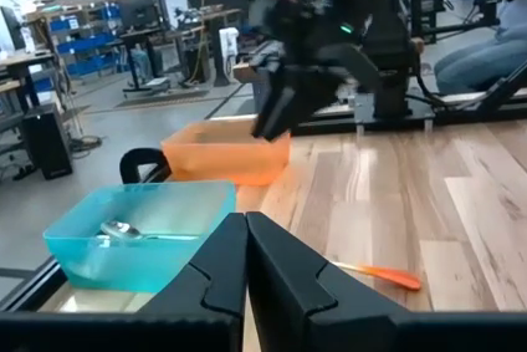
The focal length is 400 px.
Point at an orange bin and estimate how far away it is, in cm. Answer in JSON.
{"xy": [213, 151], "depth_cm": 59.1}
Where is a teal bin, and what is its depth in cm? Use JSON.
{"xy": [182, 209], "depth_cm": 48.6}
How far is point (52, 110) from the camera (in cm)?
357.1
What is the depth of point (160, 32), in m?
5.385
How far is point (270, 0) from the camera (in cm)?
38.5
